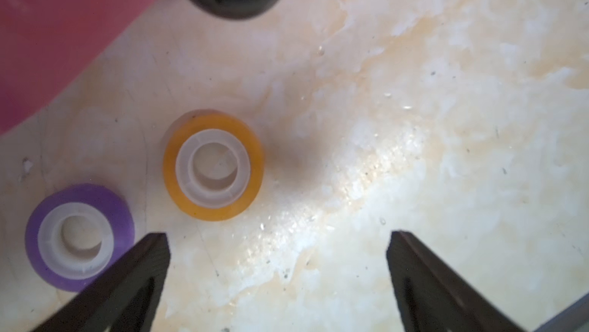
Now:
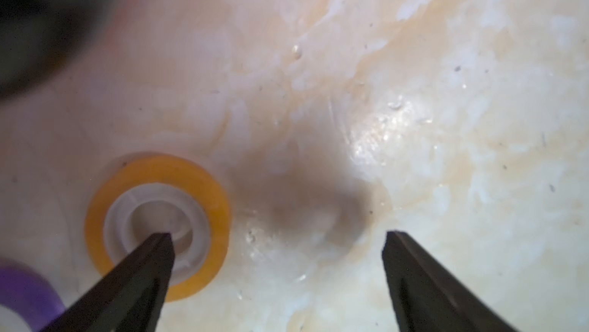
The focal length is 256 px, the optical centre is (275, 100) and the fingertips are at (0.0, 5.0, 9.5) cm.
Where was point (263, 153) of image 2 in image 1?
[291, 120]
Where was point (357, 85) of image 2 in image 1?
[361, 77]
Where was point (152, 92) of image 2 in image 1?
[220, 68]
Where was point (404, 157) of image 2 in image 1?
[392, 133]
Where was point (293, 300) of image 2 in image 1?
[303, 238]
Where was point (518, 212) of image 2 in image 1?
[479, 187]
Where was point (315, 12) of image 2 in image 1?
[335, 25]
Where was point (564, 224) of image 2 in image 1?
[514, 201]
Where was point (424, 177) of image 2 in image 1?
[407, 151]
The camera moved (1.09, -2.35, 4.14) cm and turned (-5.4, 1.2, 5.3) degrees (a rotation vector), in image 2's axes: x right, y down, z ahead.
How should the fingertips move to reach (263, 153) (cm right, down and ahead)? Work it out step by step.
Match in image 1: (291, 120)
Lens distortion: small
Corrected for the turn = (291, 120) rotated by (5.4, -1.2, -5.3) degrees = (286, 95)
Disparity in y = 95 - 153 = -58 px
Pixels from centre = 95 - 100 = -5 px
Depth = (focal length × move down - pixels from centre × move ahead) / disparity = (256 × (-2.35) - (-5) × 4.14) / (-58) = (-601.6 - (-20.7)) / (-58) = -580.9 / (-58) = 10.0 cm
Right of the camera ≈ -0.5 cm
Down from the camera ≈ 1.9 cm
Offset = (right, down, depth) - fingertips = (-0.5, 1.9, 10.0) - (0.0, 5.0, 9.5) = (-0.5, -3.1, 0.5) cm
Between the fingers? no
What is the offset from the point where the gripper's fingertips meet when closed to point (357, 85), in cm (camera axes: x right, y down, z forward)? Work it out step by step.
Match in image 1: (361, 77)
Lens distortion: small
Corrected for the turn = (361, 77) rotated by (5.4, -1.2, -5.3) degrees = (353, 45)
Disparity in y = 45 - 85 = -40 px
Pixels from centre = 45 - 100 = -55 px
Depth = (focal length × move down - pixels from centre × move ahead) / disparity = (256 × (-2.35) - (-55) × 4.14) / (-40) = (-601.6 - (-227.7)) / (-40) = -373.9 / (-40) = 9.3 cm
Right of the camera = (x - centre x) × depth / focal length = (357 - 275) × 9.3 / 256 = 3.0 cm
Down from the camera = (y - centre y) × depth / focal length = (85 - 100) × 9.3 / 256 = -0.5 cm
Offset = (right, down, depth) - fingertips = (3.0, -0.5, 9.3) - (0.0, 5.0, 9.5) = (3.0, -5.5, -0.2) cm
Between the fingers? no
